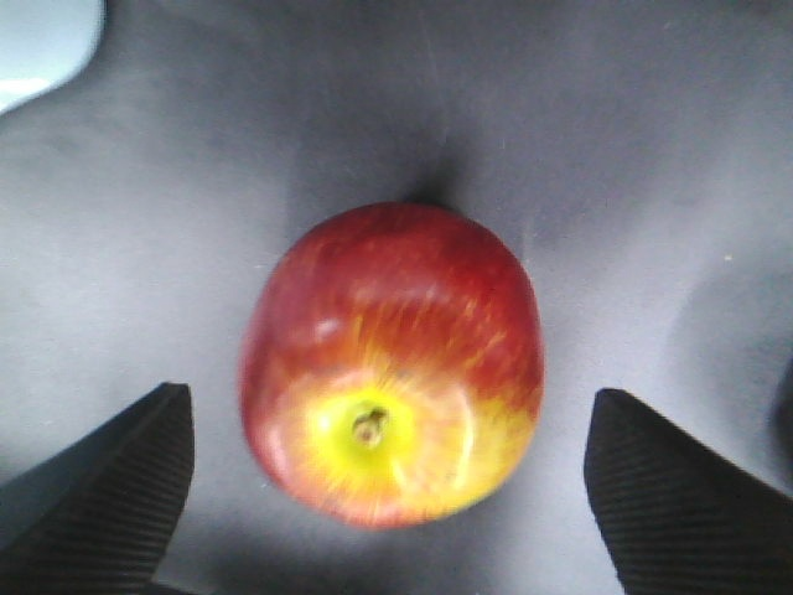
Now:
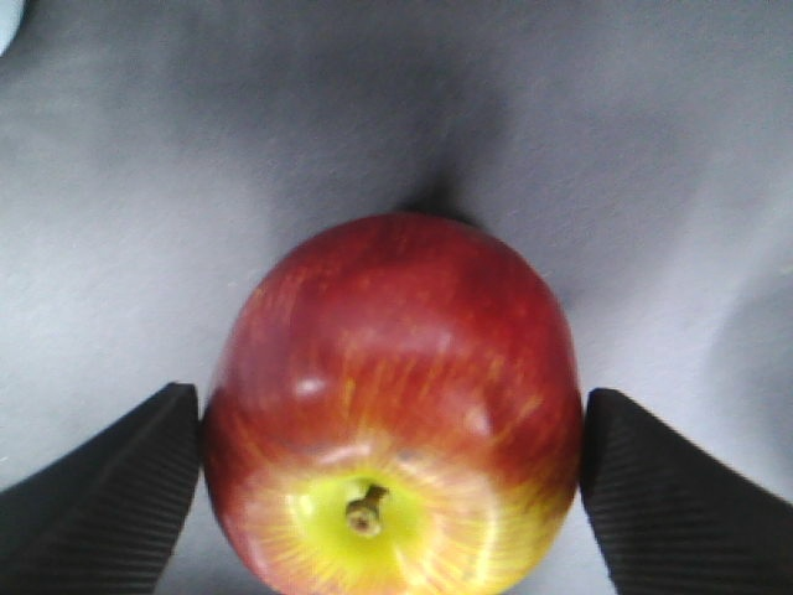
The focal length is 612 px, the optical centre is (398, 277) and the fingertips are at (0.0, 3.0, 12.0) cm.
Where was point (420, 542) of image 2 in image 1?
[413, 451]
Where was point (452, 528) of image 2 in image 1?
[437, 435]
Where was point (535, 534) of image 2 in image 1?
[502, 444]
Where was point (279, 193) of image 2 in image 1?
[302, 189]
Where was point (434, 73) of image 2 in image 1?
[434, 92]
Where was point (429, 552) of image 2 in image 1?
[419, 457]
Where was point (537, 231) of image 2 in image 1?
[519, 223]
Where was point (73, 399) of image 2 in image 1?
[114, 368]
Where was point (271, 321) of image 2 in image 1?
[297, 276]
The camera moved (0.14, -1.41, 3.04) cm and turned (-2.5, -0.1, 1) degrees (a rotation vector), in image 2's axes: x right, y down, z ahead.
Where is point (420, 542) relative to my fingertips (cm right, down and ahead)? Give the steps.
Same point in image 1: (413, 451)
Lens distortion: small
Without the rotation = (413, 451) rotated by (2.5, 0.1, -1) degrees = (417, 422)
Disparity in y = 422 - 542 = -120 px
Pixels from centre = 422 - 277 = 145 px
Depth = (focal length * move down - pixels from centre * move ahead) / disparity = (612 * (-1.41) - 145 * 3.04) / (-120) = (-862.92 - 440.8) / (-120) = -1303.72 / (-120) = 10.9 cm
Right of the camera = (x - centre x) * depth / focal length = (420 - 398) * 10.9 / 612 = 0.4 cm
Down from the camera = (y - centre y) * depth / focal length = (542 - 277) * 10.9 / 612 = 4.7 cm
Offset = (right, down, depth) - fingertips = (0.4, 4.7, 10.9) - (0.0, 3.0, 12.0) = (0.4, 1.7, -1.1) cm
Between the fingers? maybe
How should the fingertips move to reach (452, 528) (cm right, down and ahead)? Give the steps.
Same point in image 1: (437, 435)
Lens distortion: small
Without the rotation = (437, 435) rotated by (2.5, 0.1, -1) degrees = (440, 406)
Disparity in y = 406 - 528 = -122 px
Pixels from centre = 406 - 277 = 129 px
Depth = (focal length * move down - pixels from centre * move ahead) / disparity = (612 * (-1.41) - 129 * 3.04) / (-122) = (-862.92 - 392.16) / (-122) = -1255.08 / (-122) = 10.3 cm
Right of the camera = (x - centre x) * depth / focal length = (452 - 398) * 10.3 / 612 = 0.9 cm
Down from the camera = (y - centre y) * depth / focal length = (528 - 277) * 10.3 / 612 = 4.2 cm
Offset = (right, down, depth) - fingertips = (0.9, 4.2, 10.3) - (0.0, 3.0, 12.0) = (0.9, 1.2, -1.7) cm
Between the fingers? yes
